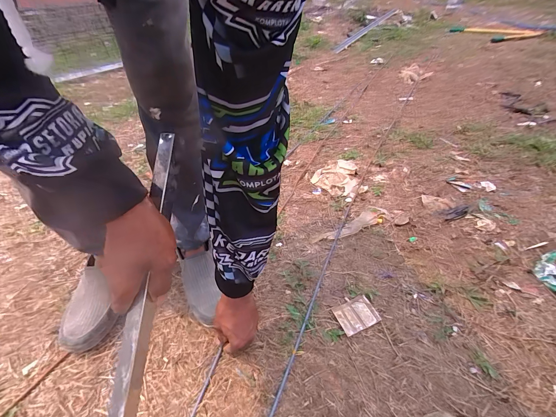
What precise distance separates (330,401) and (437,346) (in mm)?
230

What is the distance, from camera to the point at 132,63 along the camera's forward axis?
0.356 meters

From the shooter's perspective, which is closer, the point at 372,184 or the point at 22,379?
the point at 22,379

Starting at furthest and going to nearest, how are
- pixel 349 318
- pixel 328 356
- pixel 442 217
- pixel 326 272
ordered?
pixel 442 217 → pixel 326 272 → pixel 349 318 → pixel 328 356

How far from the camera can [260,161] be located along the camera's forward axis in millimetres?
286

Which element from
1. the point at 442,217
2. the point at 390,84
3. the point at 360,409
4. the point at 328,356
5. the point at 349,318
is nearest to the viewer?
the point at 360,409

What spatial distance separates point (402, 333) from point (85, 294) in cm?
62.8

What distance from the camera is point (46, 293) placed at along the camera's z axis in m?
0.601

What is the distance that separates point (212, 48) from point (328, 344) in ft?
1.681

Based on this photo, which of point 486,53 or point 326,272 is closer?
point 326,272

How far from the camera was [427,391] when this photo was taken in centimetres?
45.1

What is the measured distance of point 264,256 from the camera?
1.272 feet

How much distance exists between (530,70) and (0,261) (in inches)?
101.45

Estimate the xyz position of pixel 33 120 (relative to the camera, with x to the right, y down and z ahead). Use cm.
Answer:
(-19.1, -6.9, 21.2)

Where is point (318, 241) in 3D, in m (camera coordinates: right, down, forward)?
(0.109, 0.087, 0.717)

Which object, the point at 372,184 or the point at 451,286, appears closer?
the point at 451,286

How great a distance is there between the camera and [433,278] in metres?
0.614

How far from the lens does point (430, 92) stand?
147.1cm

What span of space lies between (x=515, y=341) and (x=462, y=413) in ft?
0.615

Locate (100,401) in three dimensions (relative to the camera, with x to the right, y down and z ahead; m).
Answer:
(-0.300, 0.325, 0.456)

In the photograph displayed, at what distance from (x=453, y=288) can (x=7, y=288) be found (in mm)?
988

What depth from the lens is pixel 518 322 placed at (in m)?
0.532

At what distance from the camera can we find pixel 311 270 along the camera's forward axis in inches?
25.67
